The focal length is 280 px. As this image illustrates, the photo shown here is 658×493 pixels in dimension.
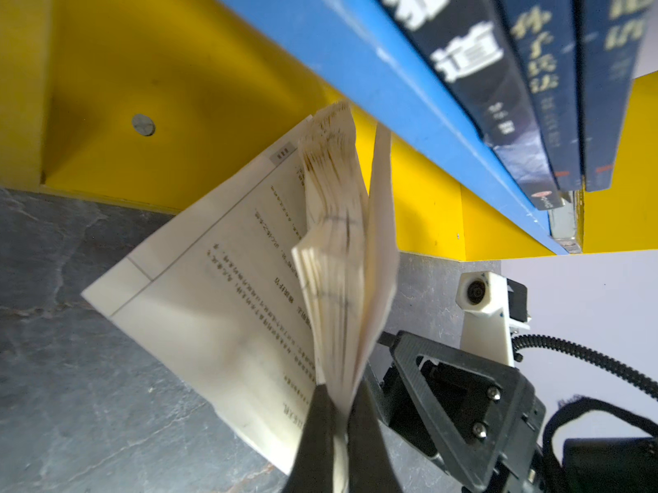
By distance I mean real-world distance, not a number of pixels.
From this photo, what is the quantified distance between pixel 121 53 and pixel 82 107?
3.3 centimetres

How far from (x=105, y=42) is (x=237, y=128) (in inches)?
2.65

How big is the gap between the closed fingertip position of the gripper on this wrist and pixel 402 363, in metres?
0.075

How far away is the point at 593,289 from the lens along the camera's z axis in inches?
24.01

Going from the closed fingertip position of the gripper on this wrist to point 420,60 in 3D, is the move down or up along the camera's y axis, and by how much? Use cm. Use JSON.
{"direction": "up", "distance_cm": 8.5}

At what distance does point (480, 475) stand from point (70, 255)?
0.727 ft

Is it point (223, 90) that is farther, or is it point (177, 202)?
point (223, 90)

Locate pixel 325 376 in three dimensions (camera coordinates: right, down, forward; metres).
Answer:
(-0.001, 0.042, 0.097)

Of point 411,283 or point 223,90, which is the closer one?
point 223,90

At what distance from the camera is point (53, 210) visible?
0.394 ft

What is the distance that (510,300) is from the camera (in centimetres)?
22.0

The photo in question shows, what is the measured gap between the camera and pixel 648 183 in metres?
0.320

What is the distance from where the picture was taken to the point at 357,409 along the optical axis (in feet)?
0.258

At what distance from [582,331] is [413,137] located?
0.790 metres

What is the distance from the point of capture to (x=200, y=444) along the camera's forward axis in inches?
6.01

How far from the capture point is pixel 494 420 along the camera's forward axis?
157 mm

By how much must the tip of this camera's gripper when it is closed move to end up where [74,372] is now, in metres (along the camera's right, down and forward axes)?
(-0.109, 0.000, 0.026)

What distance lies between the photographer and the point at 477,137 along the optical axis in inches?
3.27

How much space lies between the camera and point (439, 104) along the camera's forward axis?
0.210 feet

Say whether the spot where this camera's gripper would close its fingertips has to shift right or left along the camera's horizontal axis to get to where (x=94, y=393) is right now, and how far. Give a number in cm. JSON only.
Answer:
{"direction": "left", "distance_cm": 10.4}

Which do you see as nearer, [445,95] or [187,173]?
[445,95]

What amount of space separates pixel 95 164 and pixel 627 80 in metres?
0.180

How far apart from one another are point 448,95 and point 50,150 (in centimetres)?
14.6

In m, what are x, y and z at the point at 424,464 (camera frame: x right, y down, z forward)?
(0.111, 0.236, 0.323)

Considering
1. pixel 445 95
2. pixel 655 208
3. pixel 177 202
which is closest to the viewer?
pixel 445 95

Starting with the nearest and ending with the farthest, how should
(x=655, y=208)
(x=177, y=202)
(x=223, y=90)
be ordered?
(x=177, y=202) < (x=223, y=90) < (x=655, y=208)

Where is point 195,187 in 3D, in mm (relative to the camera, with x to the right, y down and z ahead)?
(-72, -30, 151)
